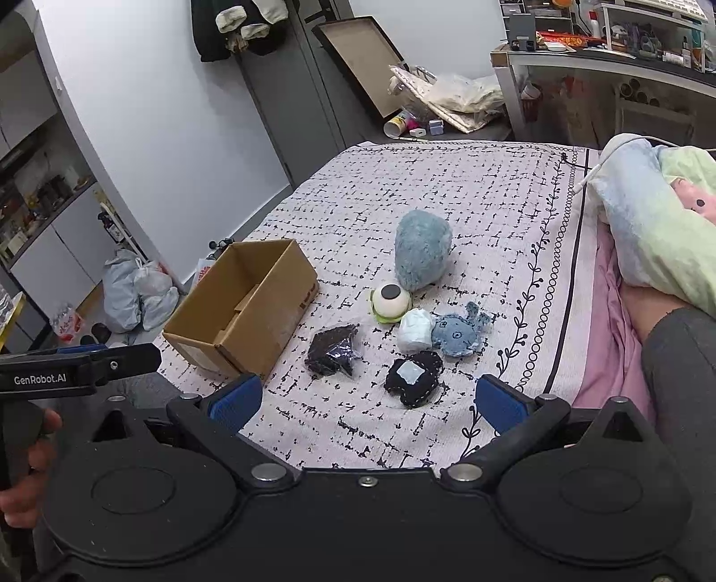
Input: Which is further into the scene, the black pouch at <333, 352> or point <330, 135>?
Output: point <330, 135>
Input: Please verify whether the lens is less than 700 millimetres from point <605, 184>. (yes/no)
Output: yes
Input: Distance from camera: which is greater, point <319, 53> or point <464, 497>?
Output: point <319, 53>
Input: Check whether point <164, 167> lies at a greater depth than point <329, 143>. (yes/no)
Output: no
